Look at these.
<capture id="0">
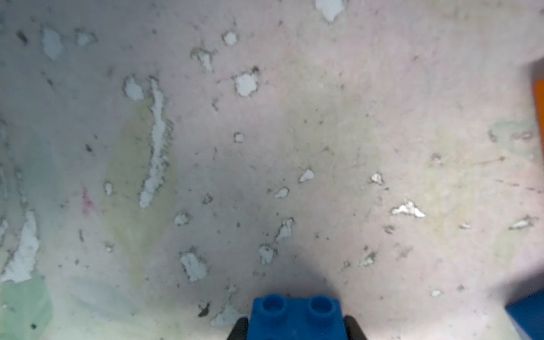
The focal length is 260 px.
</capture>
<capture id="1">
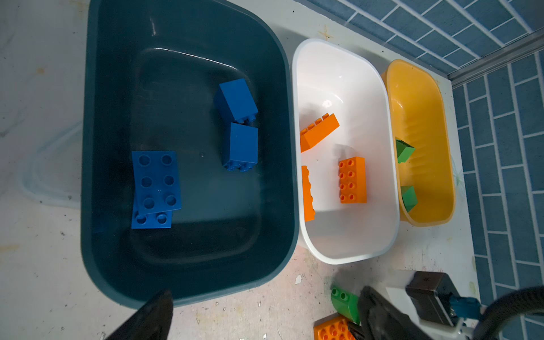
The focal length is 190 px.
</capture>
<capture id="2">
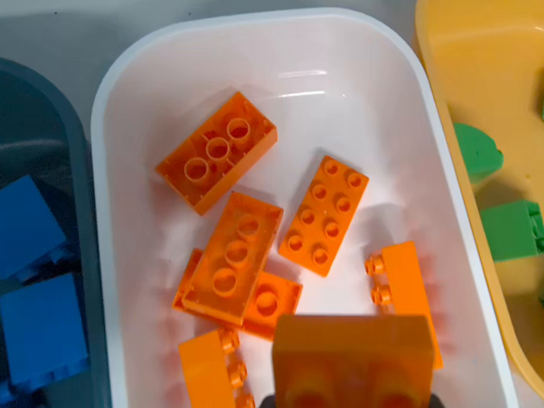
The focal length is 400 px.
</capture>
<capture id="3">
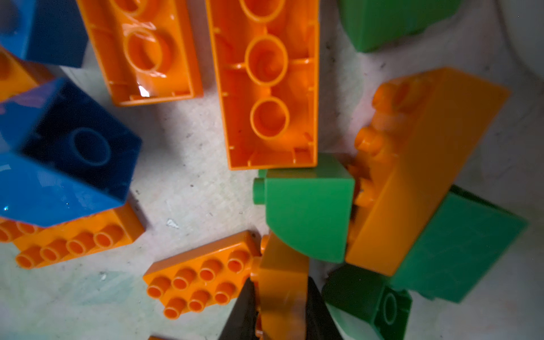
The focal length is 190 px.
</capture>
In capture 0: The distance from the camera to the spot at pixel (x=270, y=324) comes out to 8 centimeters.
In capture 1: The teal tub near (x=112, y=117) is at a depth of 16 centimeters.
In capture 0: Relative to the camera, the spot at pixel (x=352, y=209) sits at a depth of 8 centimeters.
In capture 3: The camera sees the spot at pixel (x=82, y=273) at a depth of 12 centimeters.
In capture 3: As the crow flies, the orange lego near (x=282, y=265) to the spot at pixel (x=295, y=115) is 5 centimeters.
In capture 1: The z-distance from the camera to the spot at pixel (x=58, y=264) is 16 centimeters.
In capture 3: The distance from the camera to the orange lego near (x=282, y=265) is 7 centimeters.
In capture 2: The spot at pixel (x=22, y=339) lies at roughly 21 centimeters from the camera.
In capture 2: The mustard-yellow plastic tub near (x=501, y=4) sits 24 centimeters from the camera.
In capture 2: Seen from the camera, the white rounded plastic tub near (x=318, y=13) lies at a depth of 20 centimeters.
